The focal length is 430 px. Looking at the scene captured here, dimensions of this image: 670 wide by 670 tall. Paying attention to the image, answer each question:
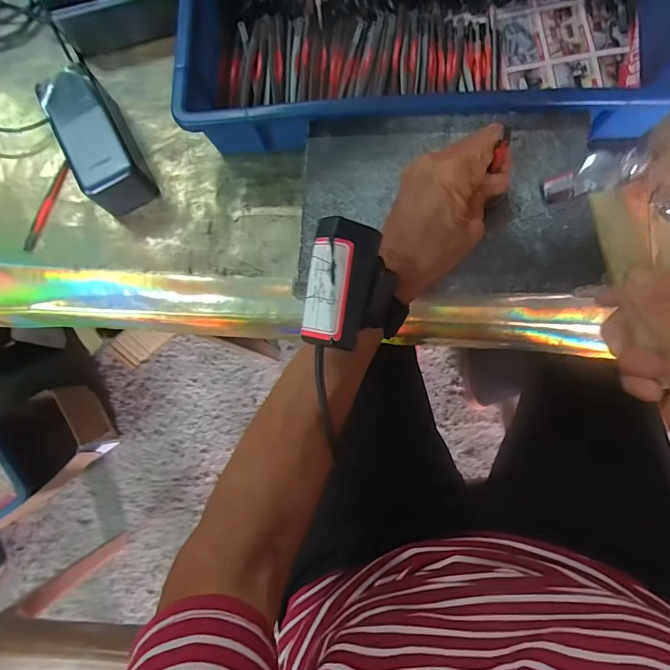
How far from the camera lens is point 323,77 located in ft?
1.31

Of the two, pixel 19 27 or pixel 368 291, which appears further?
pixel 19 27

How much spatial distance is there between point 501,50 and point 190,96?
0.29m

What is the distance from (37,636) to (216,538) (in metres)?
0.45

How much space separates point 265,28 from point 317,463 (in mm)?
390

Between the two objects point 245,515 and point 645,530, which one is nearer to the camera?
point 245,515

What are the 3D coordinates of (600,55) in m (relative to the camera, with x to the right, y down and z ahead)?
(0.248, -0.261, 0.400)

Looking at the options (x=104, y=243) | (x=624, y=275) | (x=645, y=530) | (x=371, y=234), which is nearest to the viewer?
(x=371, y=234)

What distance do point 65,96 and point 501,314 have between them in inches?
17.42

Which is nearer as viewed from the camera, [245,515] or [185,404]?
[245,515]

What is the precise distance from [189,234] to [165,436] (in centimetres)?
64.4

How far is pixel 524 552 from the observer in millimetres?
314

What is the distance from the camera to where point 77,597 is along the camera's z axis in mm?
891

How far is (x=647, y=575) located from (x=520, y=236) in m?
0.29

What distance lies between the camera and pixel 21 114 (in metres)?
0.45

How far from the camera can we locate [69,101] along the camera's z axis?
388 millimetres

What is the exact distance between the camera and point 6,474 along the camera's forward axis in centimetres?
75.8

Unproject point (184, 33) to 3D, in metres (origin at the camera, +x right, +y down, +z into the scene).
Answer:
(-0.128, -0.258, 0.366)

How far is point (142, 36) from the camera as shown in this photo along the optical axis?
0.46 metres

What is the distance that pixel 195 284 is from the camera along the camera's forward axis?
0.41m

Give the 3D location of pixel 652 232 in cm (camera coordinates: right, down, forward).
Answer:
(28.1, -9.1, 37.9)

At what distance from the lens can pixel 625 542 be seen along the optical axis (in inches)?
14.15

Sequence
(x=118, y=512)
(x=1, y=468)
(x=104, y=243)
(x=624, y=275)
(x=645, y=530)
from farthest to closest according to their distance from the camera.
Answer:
(x=118, y=512), (x=1, y=468), (x=104, y=243), (x=645, y=530), (x=624, y=275)
